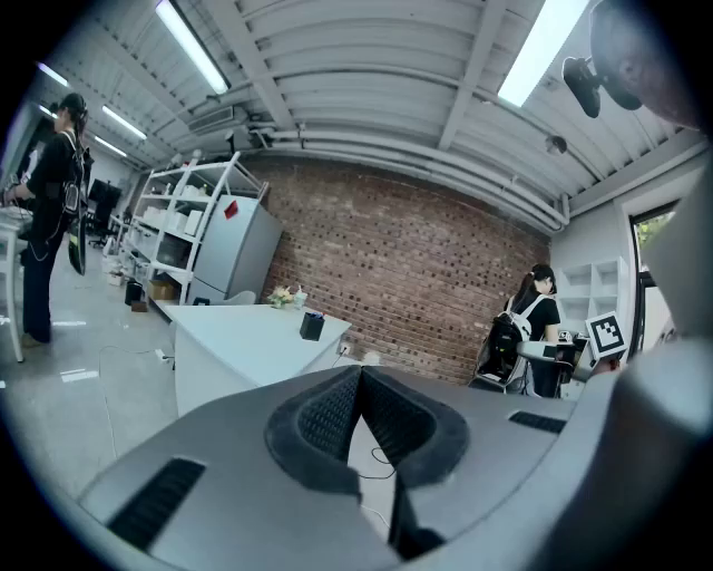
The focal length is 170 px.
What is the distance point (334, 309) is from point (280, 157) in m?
2.29

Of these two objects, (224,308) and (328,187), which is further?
(328,187)

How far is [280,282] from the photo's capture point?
180.0cm

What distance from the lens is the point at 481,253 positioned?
65.28 inches

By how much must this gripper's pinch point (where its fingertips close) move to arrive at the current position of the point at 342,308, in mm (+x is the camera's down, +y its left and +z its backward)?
(209, 168, -1615)

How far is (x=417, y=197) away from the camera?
1.77 meters

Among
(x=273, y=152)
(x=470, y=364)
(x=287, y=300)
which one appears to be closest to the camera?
(x=287, y=300)

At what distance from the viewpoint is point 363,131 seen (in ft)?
5.33

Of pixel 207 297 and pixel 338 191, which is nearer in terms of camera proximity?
pixel 207 297

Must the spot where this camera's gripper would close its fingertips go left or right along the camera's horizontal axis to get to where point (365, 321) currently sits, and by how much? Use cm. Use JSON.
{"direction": "right", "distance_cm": 7.4}

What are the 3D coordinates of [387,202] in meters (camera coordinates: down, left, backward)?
(-0.922, -0.333, -1.794)

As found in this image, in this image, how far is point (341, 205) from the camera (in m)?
1.83

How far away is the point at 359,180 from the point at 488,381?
2.27 metres

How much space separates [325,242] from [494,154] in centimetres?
219.7

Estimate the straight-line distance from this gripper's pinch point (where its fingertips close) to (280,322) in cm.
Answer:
94.1

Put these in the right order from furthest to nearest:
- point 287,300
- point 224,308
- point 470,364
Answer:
1. point 470,364
2. point 287,300
3. point 224,308

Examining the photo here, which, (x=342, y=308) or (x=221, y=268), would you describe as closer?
(x=221, y=268)

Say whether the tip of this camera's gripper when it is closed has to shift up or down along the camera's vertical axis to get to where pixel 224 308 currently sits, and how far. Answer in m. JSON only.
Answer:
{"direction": "down", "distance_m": 0.082}

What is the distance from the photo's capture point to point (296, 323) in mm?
999

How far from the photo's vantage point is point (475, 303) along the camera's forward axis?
63.76 inches

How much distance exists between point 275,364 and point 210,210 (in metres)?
1.69

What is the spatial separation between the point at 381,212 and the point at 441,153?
0.88 meters

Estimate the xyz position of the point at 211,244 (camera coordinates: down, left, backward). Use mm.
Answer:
(-356, 1362, -1248)

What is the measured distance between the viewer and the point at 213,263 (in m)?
1.23

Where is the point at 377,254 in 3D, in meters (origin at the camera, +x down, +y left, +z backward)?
(-0.299, -0.202, -1.749)

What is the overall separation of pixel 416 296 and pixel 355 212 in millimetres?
1128

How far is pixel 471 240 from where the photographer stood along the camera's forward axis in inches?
66.20
